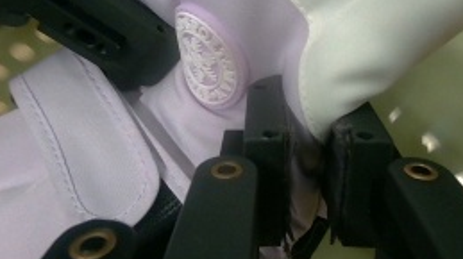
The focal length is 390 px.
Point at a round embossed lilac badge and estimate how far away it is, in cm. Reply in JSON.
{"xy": [208, 59], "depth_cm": 9.2}
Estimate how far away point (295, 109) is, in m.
0.09
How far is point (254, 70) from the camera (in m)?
0.10
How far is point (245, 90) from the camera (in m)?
0.10
